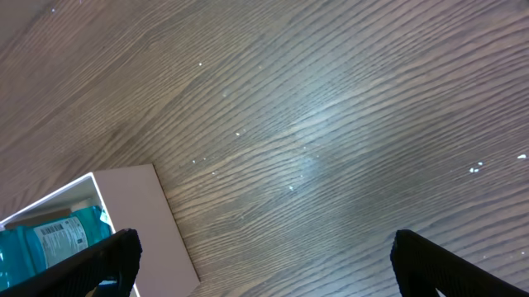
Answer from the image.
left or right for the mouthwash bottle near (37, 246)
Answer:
left
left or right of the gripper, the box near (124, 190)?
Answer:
left
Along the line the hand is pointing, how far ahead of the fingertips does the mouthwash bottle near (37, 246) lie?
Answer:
approximately 17.1cm
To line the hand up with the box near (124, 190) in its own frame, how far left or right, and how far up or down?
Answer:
left: 16.9cm / down: 11.1cm
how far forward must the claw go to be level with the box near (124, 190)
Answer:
approximately 20.1cm
